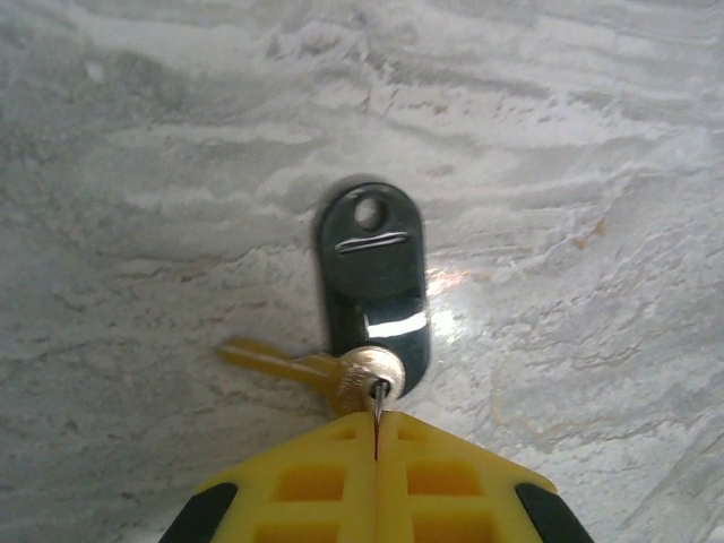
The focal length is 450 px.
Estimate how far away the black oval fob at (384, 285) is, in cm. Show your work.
Actual size ~ 2.4 cm
Opposite edges: (318, 290), (426, 283)
Apparent size = sqrt((426 - 318)**2 + (290 - 283)**2) = 108 px
Depth = focal length * actual size / apparent size = 450 * 2.4 / 108 = 10.0 cm
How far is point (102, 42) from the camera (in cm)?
6.5
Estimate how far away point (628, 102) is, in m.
0.110
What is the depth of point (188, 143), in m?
0.073
